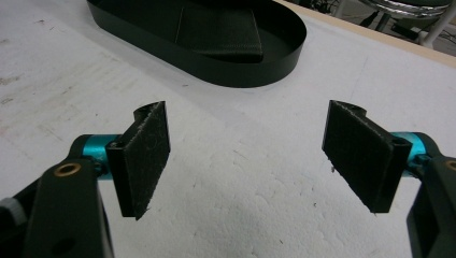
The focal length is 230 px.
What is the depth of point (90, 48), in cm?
26.4
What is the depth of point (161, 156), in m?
0.103
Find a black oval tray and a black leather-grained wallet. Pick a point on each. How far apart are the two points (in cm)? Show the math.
Black oval tray: pixel (147, 22), depth ≈ 30.9 cm
Black leather-grained wallet: pixel (217, 31), depth ≈ 27.3 cm
Gap in the image plane ≈ 9.9 cm
Depth gap = 30.9 − 27.3 = 3.6 cm
Distance = √(gap in the image plane² + depth gap²) = √(9.9² + 3.6²) = 10.5 cm
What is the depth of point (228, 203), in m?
0.161
